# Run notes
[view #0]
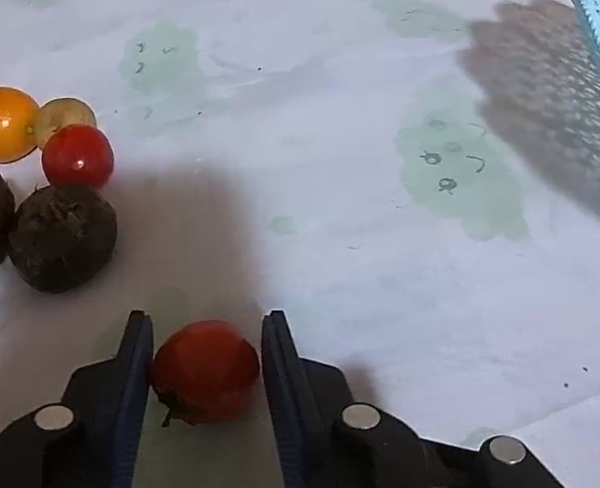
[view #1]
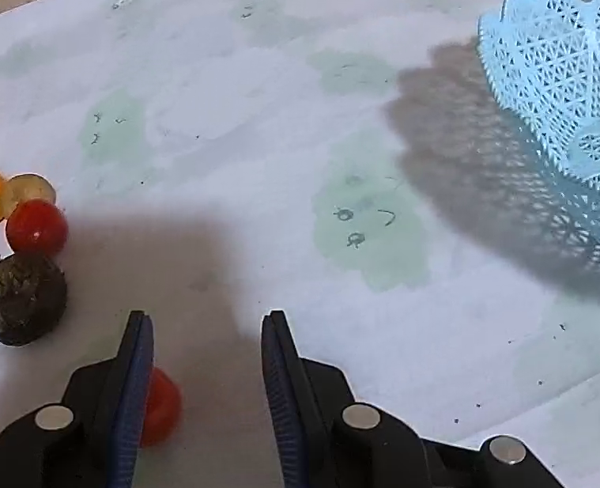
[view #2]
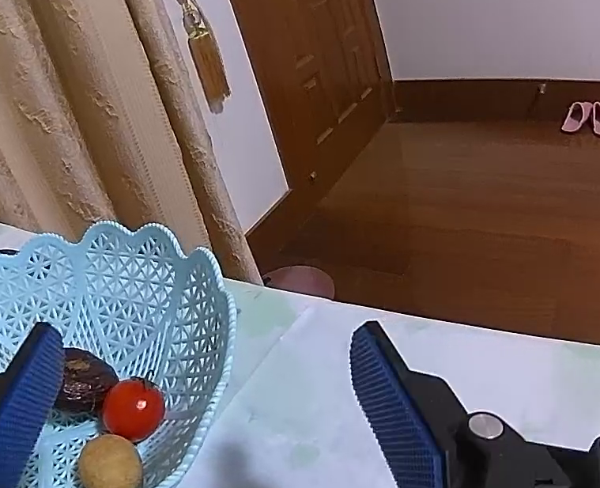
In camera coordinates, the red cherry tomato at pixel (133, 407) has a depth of 18cm.
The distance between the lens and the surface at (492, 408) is 17cm.
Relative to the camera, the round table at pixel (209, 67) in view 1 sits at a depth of 31cm.
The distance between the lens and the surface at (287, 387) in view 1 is 9cm.
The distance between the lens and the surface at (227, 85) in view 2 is 127cm.
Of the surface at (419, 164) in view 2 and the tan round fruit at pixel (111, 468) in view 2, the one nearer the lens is the tan round fruit at pixel (111, 468) in view 2.
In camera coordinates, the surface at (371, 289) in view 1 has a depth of 18cm.
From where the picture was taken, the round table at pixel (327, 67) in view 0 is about 23cm away.
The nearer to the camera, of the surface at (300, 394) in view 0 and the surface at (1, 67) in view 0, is the surface at (300, 394) in view 0.
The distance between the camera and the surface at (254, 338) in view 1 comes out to 17cm.
